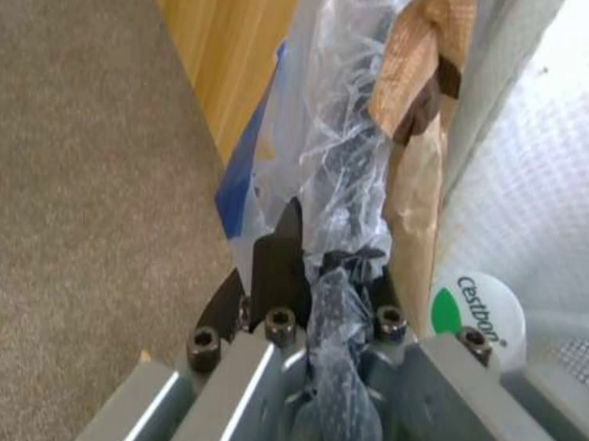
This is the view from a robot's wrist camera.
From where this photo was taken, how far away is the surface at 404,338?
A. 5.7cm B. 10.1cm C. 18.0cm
B.
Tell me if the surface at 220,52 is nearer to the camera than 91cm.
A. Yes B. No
A.
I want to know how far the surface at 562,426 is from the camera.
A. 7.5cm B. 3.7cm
A.
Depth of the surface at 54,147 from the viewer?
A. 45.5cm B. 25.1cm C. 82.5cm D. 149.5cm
A.
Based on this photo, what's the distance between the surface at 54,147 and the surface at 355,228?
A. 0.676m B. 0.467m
B.
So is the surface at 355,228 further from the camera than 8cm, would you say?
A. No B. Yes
B.
